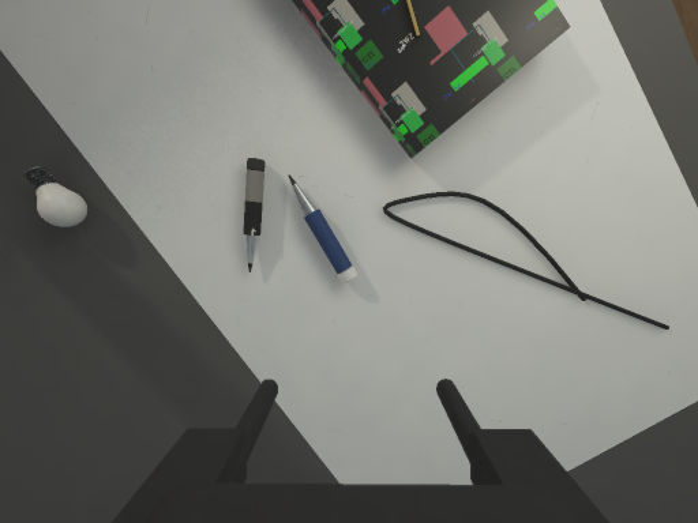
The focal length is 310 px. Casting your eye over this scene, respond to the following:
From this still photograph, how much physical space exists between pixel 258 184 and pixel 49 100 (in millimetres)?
167

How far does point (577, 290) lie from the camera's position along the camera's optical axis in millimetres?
252

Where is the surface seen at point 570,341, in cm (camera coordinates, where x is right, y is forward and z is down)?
(18.8, 26.4, 6.8)

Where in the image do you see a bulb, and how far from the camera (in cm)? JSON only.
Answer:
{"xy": [56, 199], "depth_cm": 21.9}

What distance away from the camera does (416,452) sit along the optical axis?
28.2 cm

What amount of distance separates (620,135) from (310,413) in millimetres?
335

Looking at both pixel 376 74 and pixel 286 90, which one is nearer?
pixel 376 74

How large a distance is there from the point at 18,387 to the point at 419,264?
36.0 centimetres

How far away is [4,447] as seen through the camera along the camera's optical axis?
280 millimetres

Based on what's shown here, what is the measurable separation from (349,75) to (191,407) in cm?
30.2

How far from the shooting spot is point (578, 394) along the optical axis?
27.2 cm

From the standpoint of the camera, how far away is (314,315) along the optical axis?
259mm

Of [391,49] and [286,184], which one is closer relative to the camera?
[391,49]

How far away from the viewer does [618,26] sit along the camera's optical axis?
22.3 cm

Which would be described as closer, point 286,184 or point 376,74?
point 376,74

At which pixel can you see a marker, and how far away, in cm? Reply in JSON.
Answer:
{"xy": [325, 236], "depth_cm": 23.4}

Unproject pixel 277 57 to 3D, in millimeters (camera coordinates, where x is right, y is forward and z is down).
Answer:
(-52, 226, -148)

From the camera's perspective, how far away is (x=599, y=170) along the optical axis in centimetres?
24.0

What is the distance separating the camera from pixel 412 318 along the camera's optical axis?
10.23 inches
